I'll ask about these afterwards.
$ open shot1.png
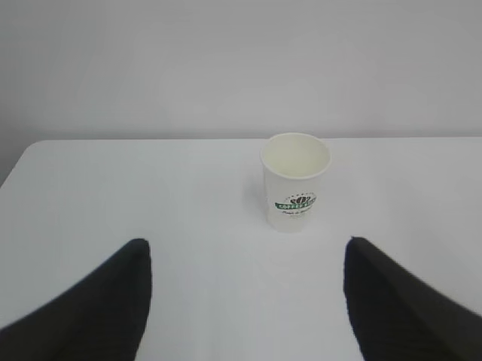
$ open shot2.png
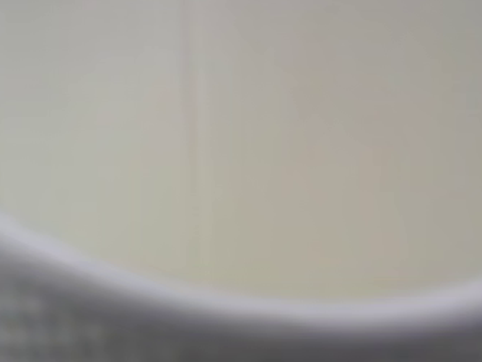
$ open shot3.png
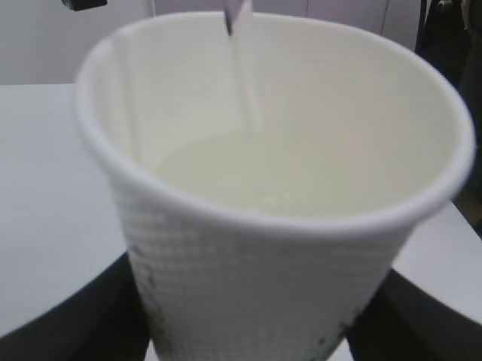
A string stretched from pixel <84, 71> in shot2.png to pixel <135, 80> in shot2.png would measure 1.0 cm.
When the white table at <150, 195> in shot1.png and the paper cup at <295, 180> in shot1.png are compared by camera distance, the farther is the white table.
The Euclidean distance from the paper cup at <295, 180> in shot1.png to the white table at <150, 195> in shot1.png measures 24.8 cm.
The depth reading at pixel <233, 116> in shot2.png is 12.4 cm.
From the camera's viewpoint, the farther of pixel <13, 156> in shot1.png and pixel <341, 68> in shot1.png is pixel <13, 156> in shot1.png.
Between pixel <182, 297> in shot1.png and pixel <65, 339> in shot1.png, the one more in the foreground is pixel <65, 339> in shot1.png.
